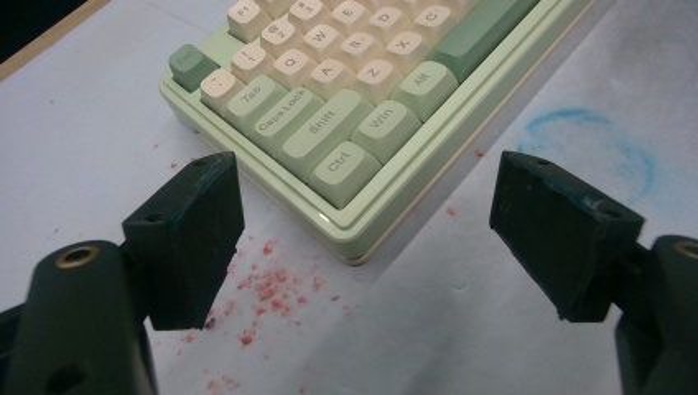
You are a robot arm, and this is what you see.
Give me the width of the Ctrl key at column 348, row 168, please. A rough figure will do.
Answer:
Roughly 2 centimetres.
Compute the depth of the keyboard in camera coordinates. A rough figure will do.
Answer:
Roughly 14 centimetres.
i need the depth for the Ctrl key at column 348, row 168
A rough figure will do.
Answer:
Roughly 12 centimetres.
